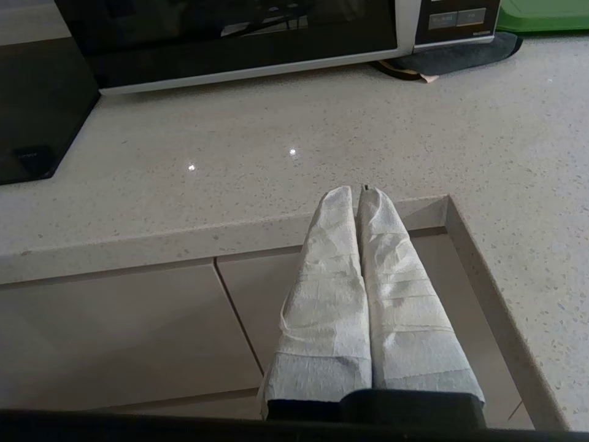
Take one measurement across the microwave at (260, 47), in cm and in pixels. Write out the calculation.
Physical span ≈ 41.3 cm
Edges: (78, 47), (440, 47)
Apparent span = 440 - 78 = 362 px
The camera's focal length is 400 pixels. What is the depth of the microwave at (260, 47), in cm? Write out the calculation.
Depth = focal length · physical span / apparent span = 400 · 41.3 / 362 = 45.6 cm
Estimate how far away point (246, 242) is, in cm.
33.6
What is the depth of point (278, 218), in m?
0.331
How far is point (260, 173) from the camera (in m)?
0.388
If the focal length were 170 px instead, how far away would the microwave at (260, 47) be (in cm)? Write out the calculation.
Depth = focal length · physical span / apparent span = 170 · 41.3 / 362 = 19.4 cm
